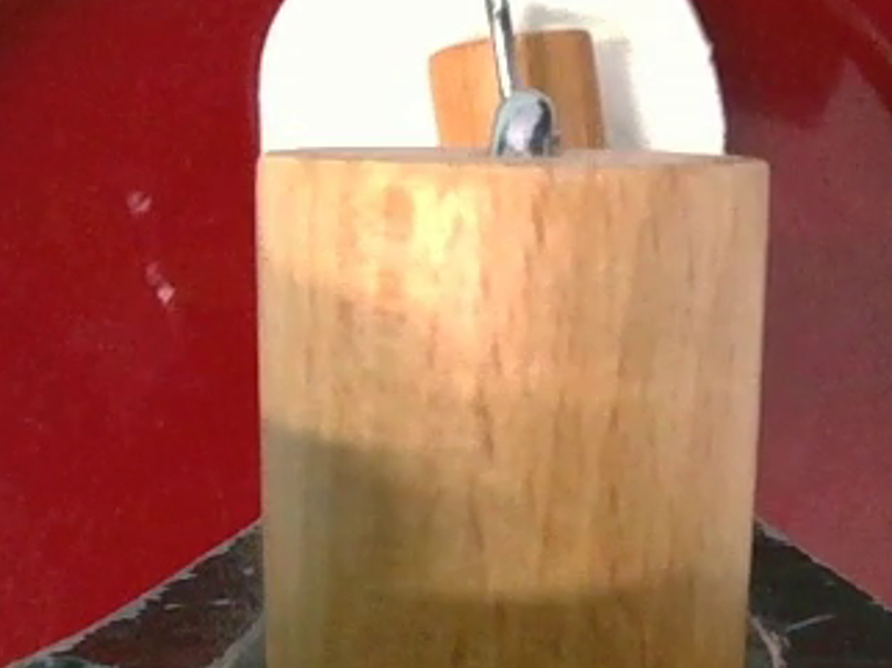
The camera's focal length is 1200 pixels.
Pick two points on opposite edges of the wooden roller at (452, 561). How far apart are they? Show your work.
Physical span ≈ 3.3 cm
Endpoints: (264, 561), (746, 561)
Span in pixels = 746 − 264 = 482 px
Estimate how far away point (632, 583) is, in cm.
7.8
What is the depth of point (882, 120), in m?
0.269
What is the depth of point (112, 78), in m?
0.203
